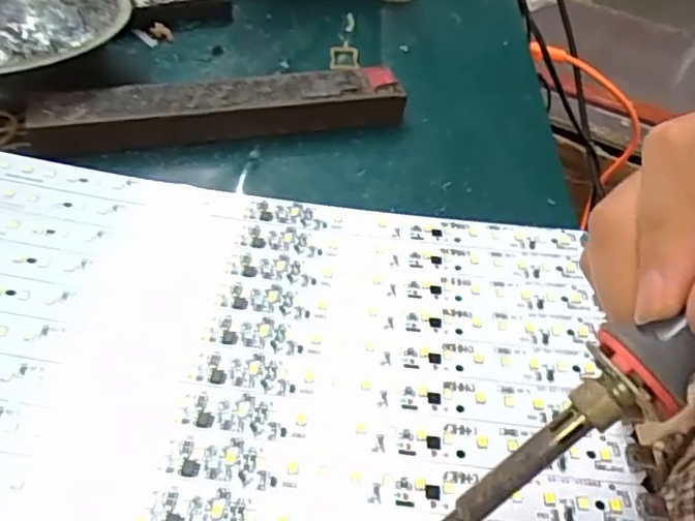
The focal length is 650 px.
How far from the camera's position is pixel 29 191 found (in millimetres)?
284

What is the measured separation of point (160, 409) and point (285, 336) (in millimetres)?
52

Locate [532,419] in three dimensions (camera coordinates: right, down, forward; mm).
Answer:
(63, 54, 223)

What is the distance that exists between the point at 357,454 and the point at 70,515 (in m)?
0.09

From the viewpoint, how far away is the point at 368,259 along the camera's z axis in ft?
0.90

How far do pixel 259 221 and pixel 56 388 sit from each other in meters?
0.11

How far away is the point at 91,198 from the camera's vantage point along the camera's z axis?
0.940 ft

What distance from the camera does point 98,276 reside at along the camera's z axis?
0.26m

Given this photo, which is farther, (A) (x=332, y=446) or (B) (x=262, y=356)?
(B) (x=262, y=356)

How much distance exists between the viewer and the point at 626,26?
102.1 centimetres

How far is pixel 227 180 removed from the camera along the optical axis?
1.090 ft

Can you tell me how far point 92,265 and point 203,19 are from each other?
0.24 metres

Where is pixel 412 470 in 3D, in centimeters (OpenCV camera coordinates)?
(2.1, 6.7, 20.8)

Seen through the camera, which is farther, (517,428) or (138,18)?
(138,18)

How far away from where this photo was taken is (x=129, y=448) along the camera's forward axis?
20.7 cm

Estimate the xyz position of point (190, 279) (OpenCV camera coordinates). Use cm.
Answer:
(-6.3, 0.8, 26.2)

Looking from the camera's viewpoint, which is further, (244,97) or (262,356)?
(244,97)

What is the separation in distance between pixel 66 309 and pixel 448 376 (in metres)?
0.14

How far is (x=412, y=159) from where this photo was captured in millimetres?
343

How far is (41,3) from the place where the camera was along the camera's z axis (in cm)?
40.1

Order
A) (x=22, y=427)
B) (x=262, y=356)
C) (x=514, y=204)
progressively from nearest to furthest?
1. (x=22, y=427)
2. (x=262, y=356)
3. (x=514, y=204)

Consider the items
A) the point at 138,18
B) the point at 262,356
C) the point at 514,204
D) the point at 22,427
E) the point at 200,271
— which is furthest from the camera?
the point at 138,18

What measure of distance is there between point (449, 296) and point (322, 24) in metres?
0.26
